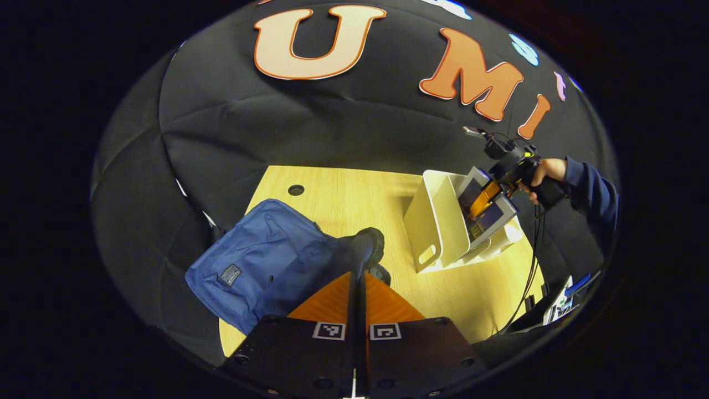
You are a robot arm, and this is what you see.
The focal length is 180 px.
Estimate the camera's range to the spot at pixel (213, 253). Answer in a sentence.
The estimated depth of the spot at pixel (213, 253) from the camera is 27.0 centimetres.
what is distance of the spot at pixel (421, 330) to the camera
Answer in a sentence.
The range from the camera to the spot at pixel (421, 330) is 5.8 centimetres.
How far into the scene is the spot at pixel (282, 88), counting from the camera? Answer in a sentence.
In camera coordinates, the spot at pixel (282, 88) has a depth of 36.3 centimetres.
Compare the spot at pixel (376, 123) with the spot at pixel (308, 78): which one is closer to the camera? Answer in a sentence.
Between the spot at pixel (308, 78) and the spot at pixel (376, 123), the nearer to the camera turns out to be the spot at pixel (308, 78).
